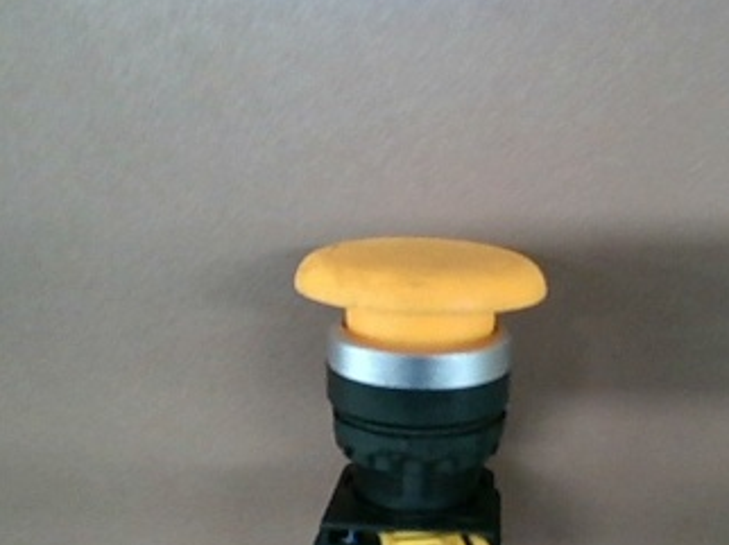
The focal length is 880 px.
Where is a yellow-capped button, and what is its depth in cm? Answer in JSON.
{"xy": [429, 295], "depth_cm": 13.0}
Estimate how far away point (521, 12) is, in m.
0.145
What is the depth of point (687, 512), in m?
0.167
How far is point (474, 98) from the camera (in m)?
0.149
